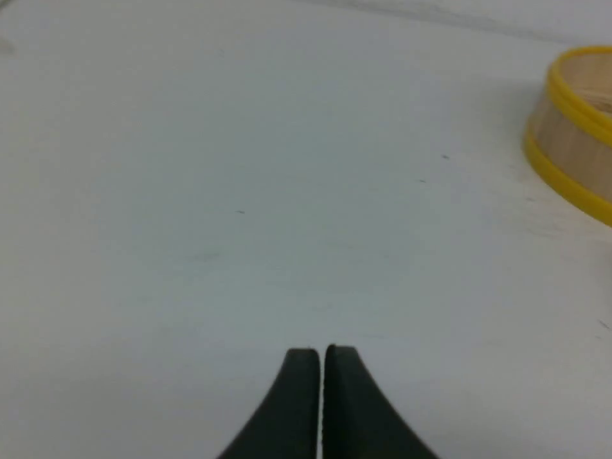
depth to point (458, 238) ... 38 cm
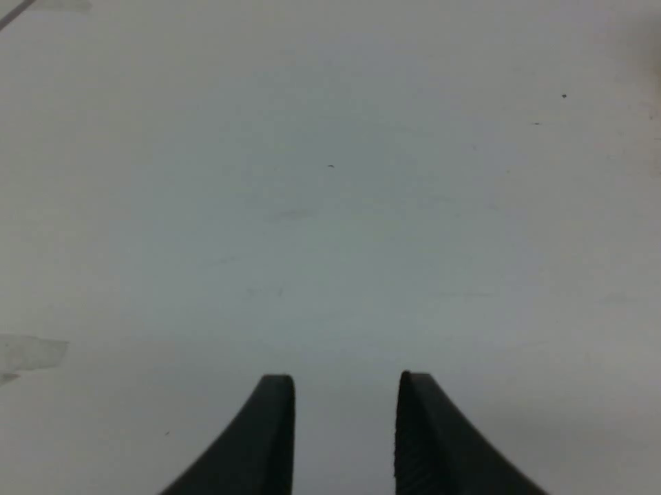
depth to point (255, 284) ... 28 cm
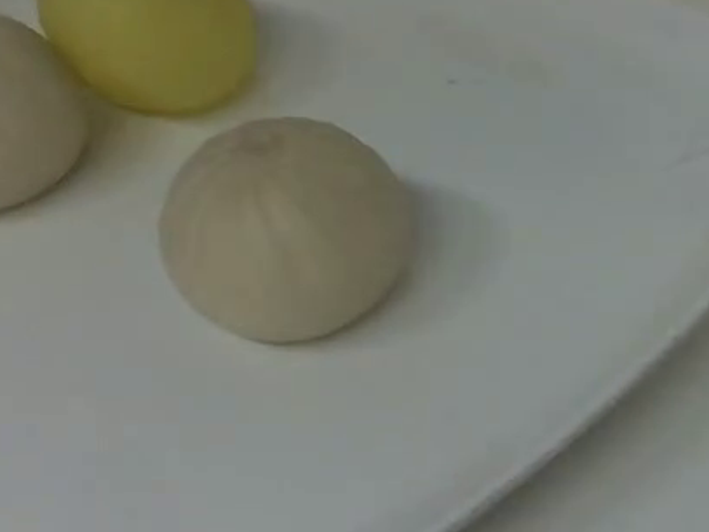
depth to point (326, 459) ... 32 cm
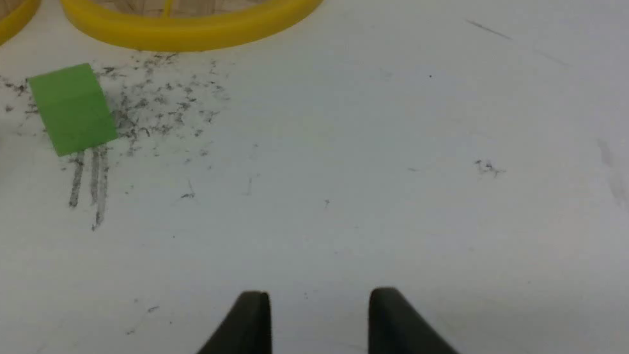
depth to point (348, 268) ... 27 cm
